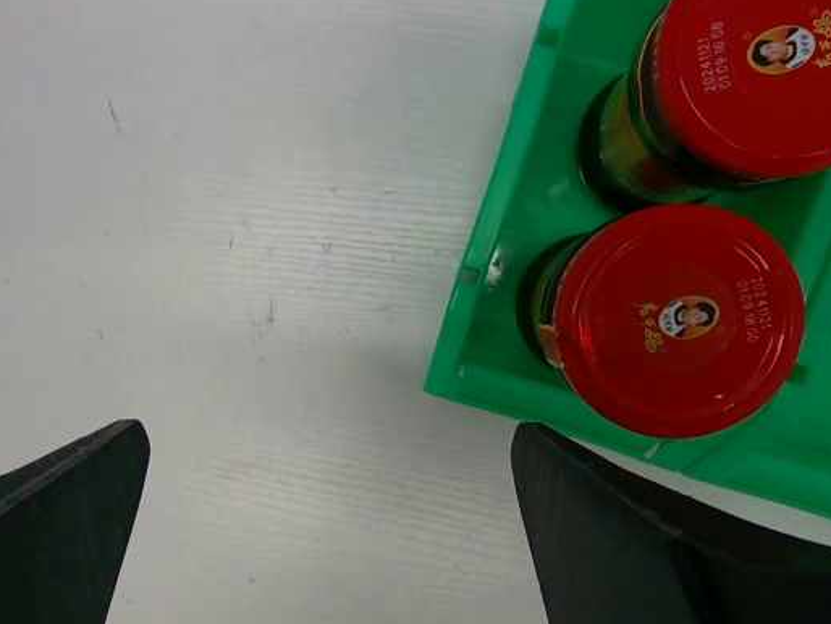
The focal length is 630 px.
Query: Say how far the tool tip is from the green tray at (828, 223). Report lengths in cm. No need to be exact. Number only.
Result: 20
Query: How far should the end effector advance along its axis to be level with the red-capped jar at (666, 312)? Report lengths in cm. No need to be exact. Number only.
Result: 4
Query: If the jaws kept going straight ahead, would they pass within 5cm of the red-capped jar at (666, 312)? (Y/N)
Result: N
